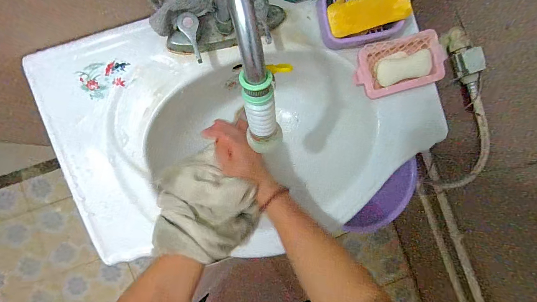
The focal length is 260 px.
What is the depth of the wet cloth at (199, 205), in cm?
35.4
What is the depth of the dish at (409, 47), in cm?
41.8
